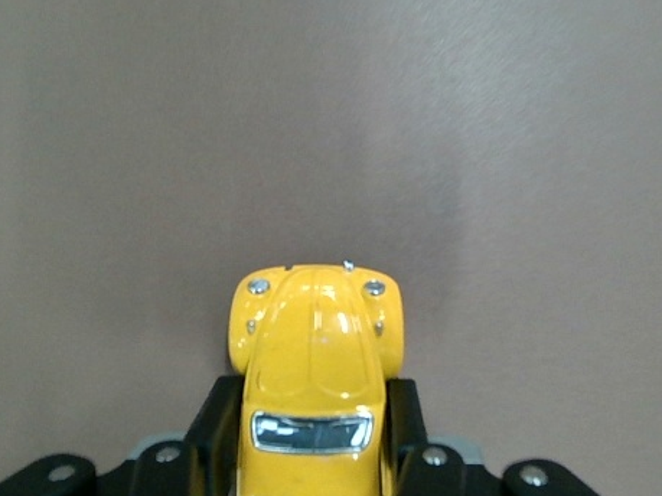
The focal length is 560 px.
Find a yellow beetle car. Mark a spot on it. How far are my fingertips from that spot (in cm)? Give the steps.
Where the fingertips would meet: pixel (318, 410), depth ~ 16.4 cm
Yellow beetle car: pixel (315, 345), depth ~ 13.9 cm
Ahead = object depth - fingertip depth = 13.9 - 16.4 = -2.5 cm
Right of the fingertips ~ 0.1 cm
Down from the fingertips ~ -2.5 cm
Straight-line distance = sqrt(ahead**2 + right**2 + down**2) = sqrt((-2.5)**2 + 0.1**2 + (-2.5)**2) = 3.5 cm
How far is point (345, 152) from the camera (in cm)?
17.5
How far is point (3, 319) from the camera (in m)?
0.171
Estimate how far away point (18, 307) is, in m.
0.171
